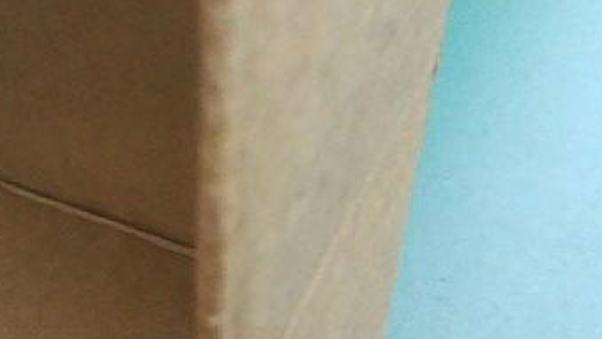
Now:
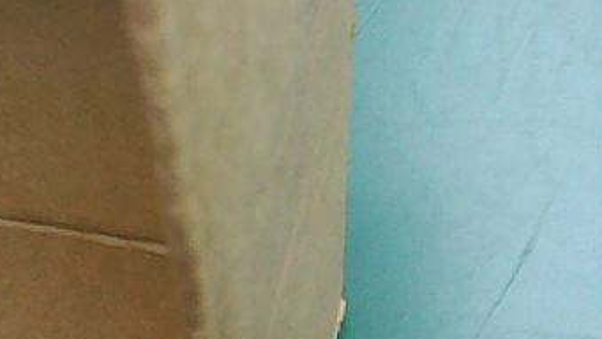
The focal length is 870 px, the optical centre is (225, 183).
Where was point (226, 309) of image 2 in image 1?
moved
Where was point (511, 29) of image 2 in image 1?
out of view
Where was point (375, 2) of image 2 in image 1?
out of view
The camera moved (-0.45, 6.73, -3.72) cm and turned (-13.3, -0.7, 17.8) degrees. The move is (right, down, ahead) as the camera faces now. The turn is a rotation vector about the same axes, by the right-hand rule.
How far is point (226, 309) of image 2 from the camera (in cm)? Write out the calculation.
Same point in image 1: it moved, so can't triangulate
Depth ≈ 9.1 cm
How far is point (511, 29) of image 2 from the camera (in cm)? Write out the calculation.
Same point in image 1: out of view, so can't triangulate
Depth ≈ 25.5 cm
